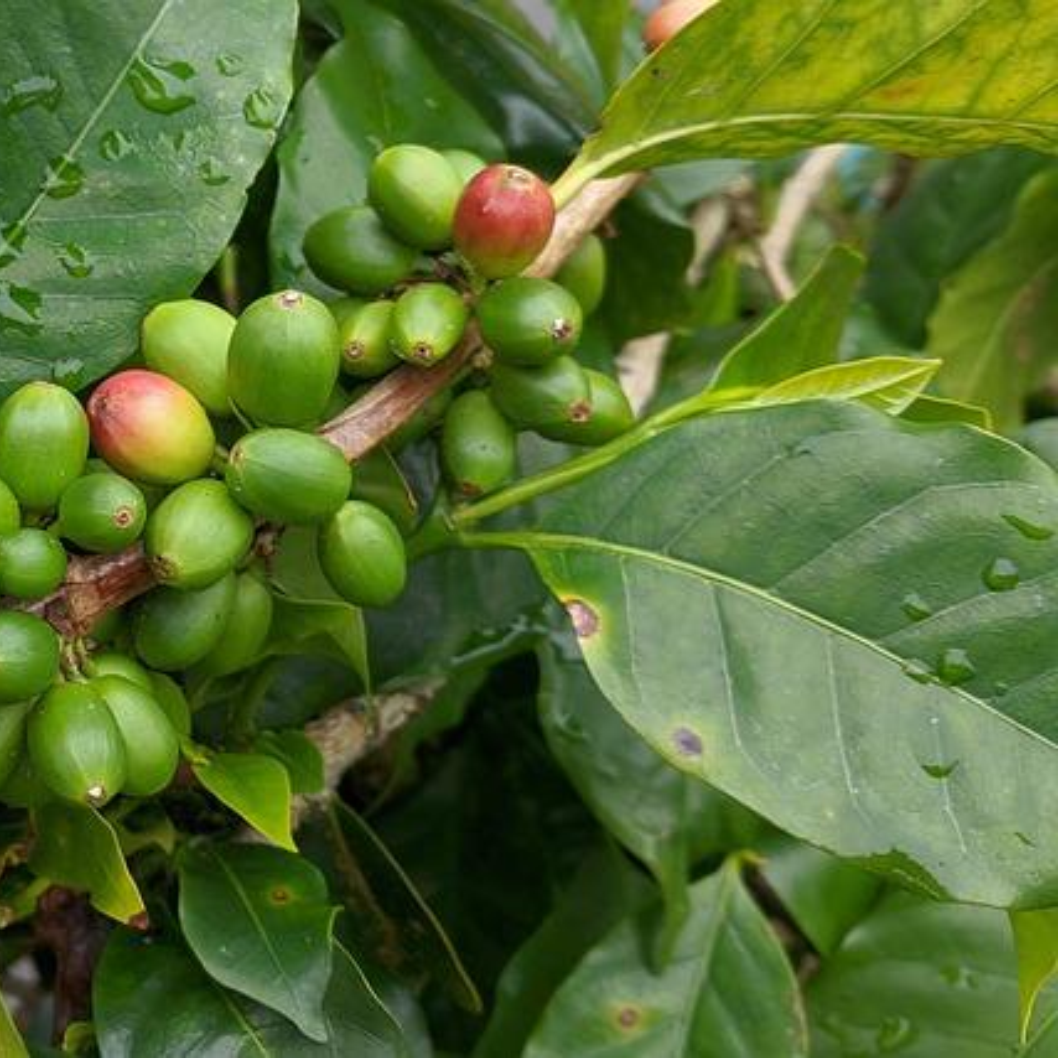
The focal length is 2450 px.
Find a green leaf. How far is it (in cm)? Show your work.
Location: (261, 927)
Opposite edges: (204, 848), (328, 1039)
Apparent size = √((328 − 204)² + (1039 − 848)²) = 228 px
Actual size ≈ 2.7 cm
Depth = focal length × actual size / apparent size = 2450 × 2.7 / 228 = 29.0 cm
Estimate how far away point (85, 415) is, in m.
0.275
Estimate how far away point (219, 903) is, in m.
0.298
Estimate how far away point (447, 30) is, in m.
0.360
